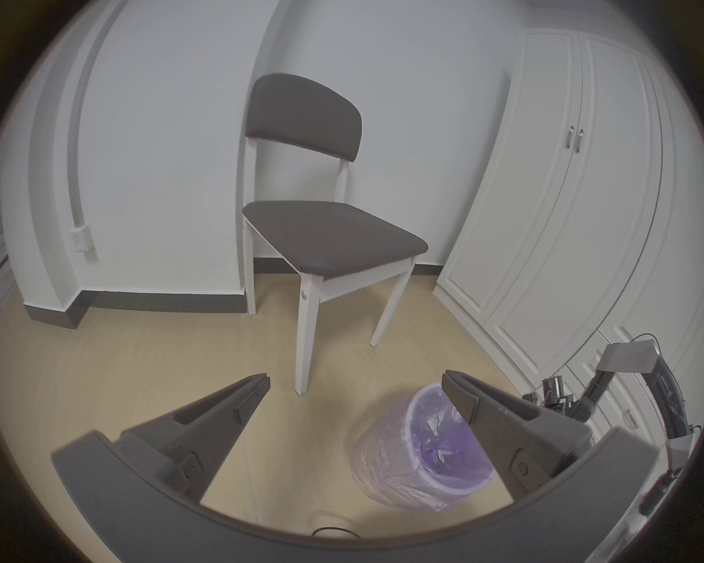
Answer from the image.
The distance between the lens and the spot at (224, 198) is 0.45 m.
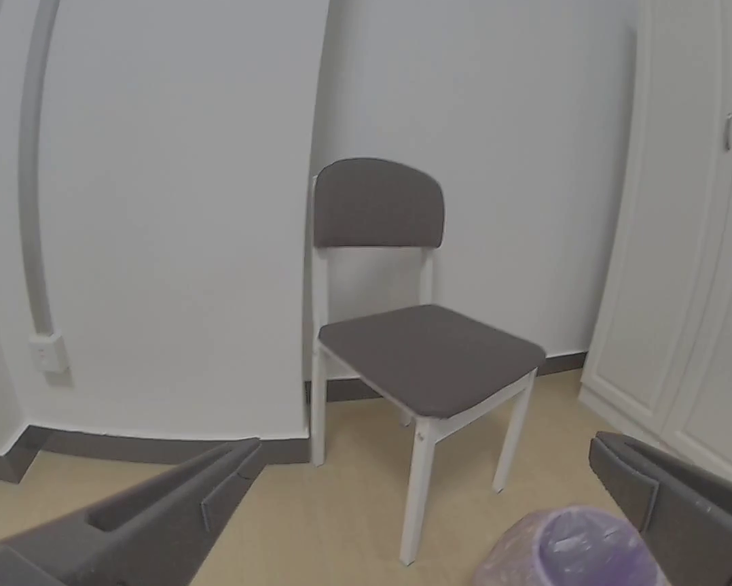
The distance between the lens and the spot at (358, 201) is 0.76 m.
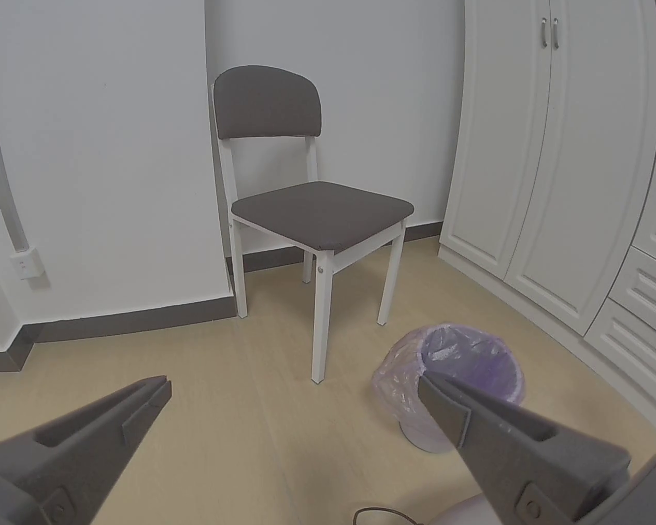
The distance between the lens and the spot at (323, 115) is 1.01 m.
